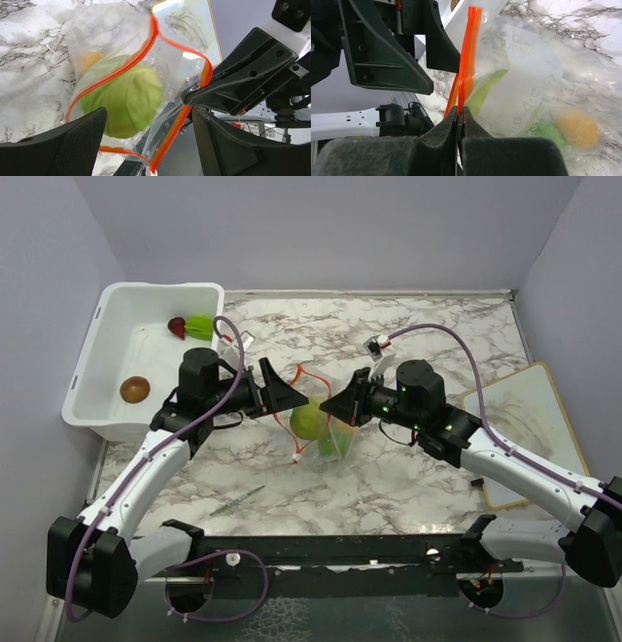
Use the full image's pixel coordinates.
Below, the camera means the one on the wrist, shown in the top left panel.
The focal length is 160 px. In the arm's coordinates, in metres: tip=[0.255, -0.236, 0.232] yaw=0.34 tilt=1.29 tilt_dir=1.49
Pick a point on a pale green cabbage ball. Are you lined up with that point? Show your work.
Pale green cabbage ball: pixel (125, 100)
Going straight down, the gripper lands at: (120, 111)
Error right in the picture ~ 0.003 m
Error up in the picture ~ 0.011 m
Picture right, in the arm's axes = (cos(yaw), sin(yaw)) = (cos(0.34), sin(0.34)) = (0.943, 0.333)
Picture up, in the arm's axes = (-sin(yaw), cos(yaw)) = (-0.333, 0.943)
Move = error right * picture right + error up * picture up = 0.003 * (0.943, 0.333) + 0.011 * (-0.333, 0.943) = (-0.001, 0.011) m
Target = tip + move = (0.255, -0.236) + (-0.001, 0.011) = (0.254, -0.225) m
Length of the move = sqrt((-0.001)**2 + 0.011**2) = 0.011 m
Lined up (within 0.02 m)? 0.011 < 0.02, so yes
